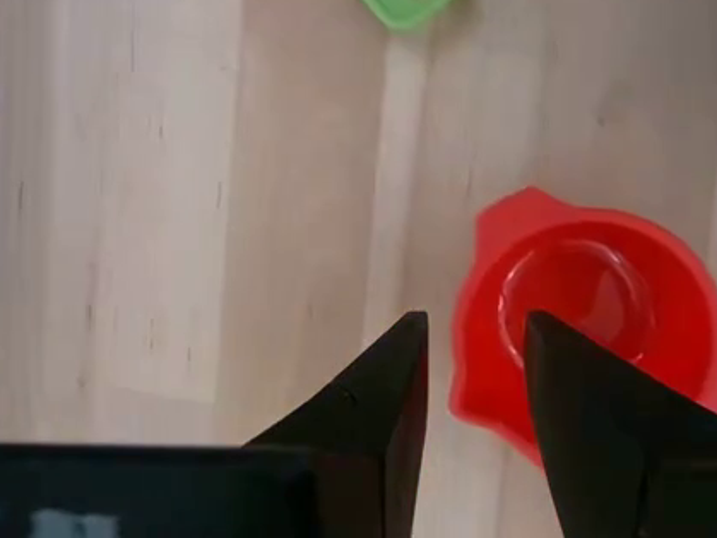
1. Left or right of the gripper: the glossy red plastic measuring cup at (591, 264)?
right
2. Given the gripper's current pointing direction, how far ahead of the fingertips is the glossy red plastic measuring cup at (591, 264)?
1.6 inches
